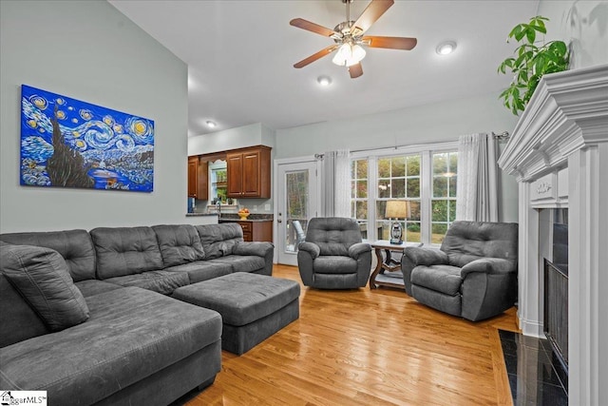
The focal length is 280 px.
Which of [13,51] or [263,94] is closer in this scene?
[13,51]

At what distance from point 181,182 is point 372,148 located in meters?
3.00

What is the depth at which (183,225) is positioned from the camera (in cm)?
360

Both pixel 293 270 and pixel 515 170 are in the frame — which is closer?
pixel 515 170

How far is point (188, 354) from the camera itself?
5.15 feet

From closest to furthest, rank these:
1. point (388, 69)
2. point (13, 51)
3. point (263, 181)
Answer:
point (13, 51)
point (388, 69)
point (263, 181)

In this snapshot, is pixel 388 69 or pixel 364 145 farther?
pixel 364 145

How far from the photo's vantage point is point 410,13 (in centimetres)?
279

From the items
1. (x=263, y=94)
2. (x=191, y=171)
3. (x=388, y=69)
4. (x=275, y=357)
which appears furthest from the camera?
(x=191, y=171)

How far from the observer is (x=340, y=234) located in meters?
4.25

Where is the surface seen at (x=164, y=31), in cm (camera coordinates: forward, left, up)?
(344, 171, 211)

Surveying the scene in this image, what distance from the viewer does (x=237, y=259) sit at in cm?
359

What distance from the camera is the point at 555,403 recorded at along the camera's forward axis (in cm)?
159

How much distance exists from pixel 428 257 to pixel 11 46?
4.56 m

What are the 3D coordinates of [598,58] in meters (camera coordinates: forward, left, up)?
(1.32, -1.39, 0.68)

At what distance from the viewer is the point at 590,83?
0.99 m

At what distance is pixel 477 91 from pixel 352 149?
1895mm

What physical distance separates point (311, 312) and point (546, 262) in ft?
7.14

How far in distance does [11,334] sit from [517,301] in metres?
4.15

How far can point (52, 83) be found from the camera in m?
2.71

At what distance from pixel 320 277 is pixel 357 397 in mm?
2075

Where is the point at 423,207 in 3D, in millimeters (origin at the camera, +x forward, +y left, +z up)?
(4227, -1802, -72)

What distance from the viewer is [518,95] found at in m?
1.98
